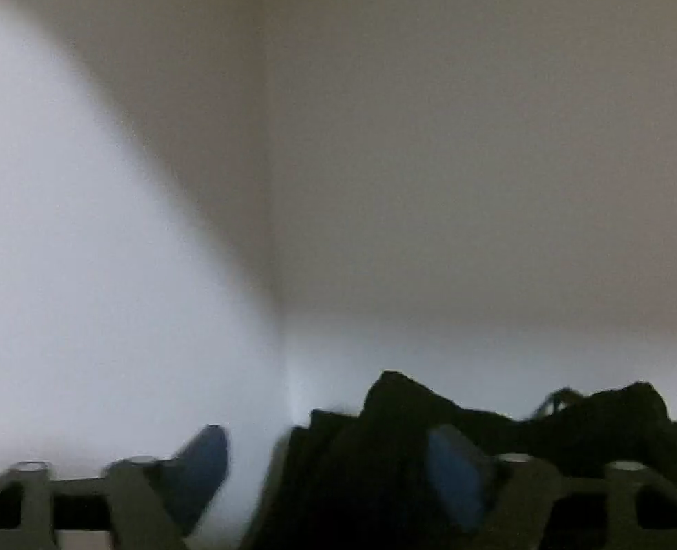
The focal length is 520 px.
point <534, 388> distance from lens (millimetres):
280
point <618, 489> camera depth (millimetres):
76
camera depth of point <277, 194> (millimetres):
300
